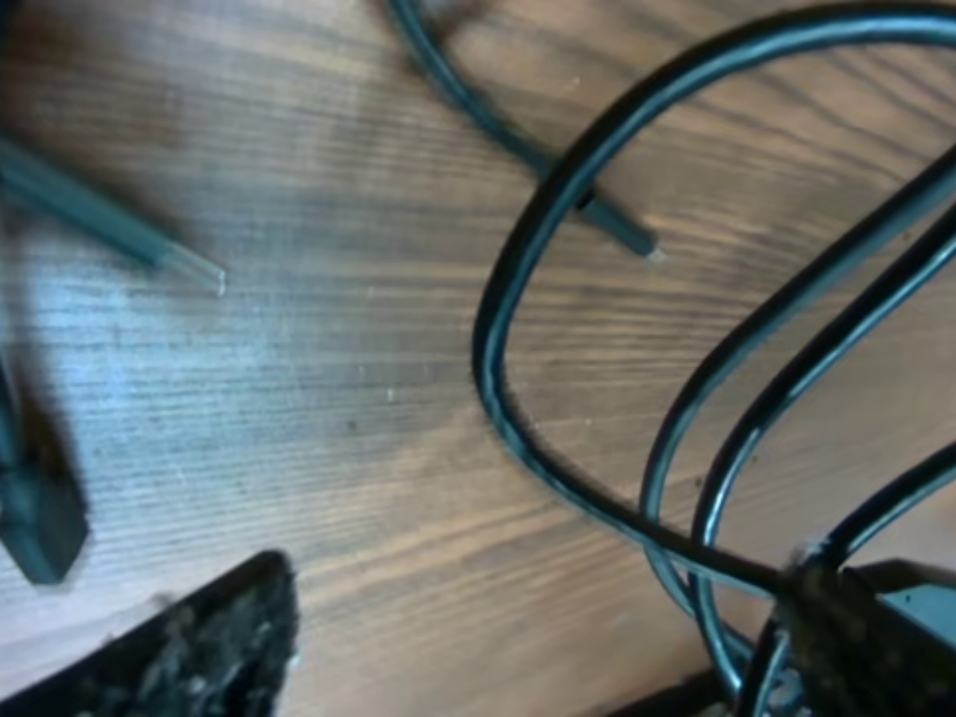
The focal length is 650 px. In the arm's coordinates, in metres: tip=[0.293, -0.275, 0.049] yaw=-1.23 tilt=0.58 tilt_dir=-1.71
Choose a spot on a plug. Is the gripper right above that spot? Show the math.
Plug: pixel (40, 526)
Spot straight below the gripper: (402, 359)
Gap right in the picture ≈ -0.069 m
Gap up in the picture ≈ -0.008 m
Picture right, in the arm's axes = (cos(yaw), sin(yaw)) = (cos(-1.23), sin(-1.23)) = (0.334, -0.942)
Picture up, in the arm's axes = (-sin(yaw), cos(yaw)) = (0.942, 0.334)
Move = gap right × picture right + gap up × picture up = -0.069 × (0.334, -0.942) + (-0.008) × (0.942, 0.334) = (-0.031, 0.062) m
Goal = tip + move = (0.293, -0.275) + (-0.031, 0.062) = (0.262, -0.213) m
Length of the move = √((-0.031)² + 0.062²) = 0.069 m
Lined up (within 0.02 m)? 0.069 ≥ 0.02, so no
